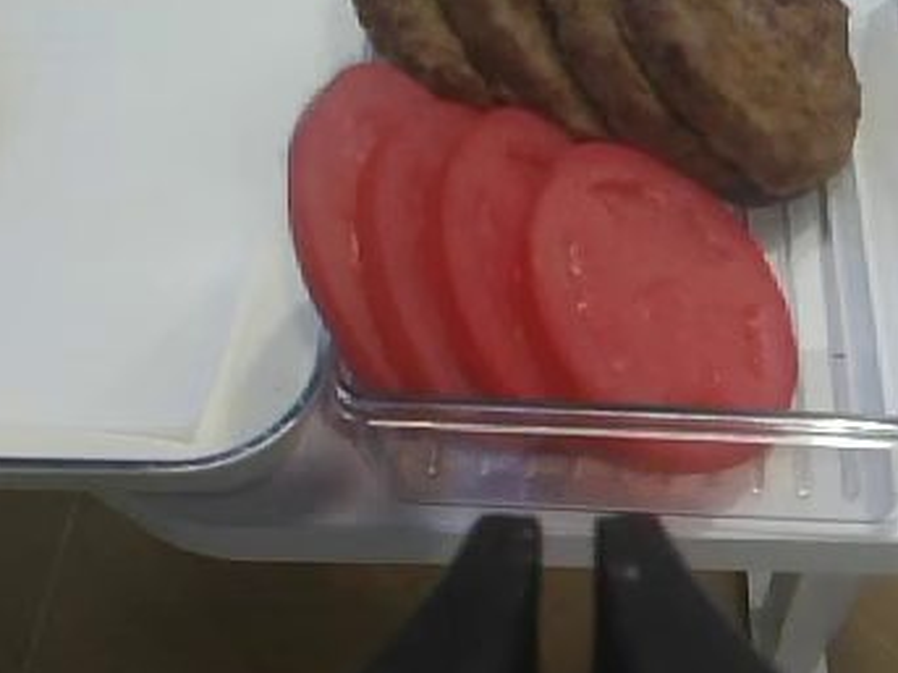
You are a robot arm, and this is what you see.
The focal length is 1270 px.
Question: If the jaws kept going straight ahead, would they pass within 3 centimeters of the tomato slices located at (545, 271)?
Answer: yes

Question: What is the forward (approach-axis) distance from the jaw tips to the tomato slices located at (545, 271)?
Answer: 15.6 centimeters

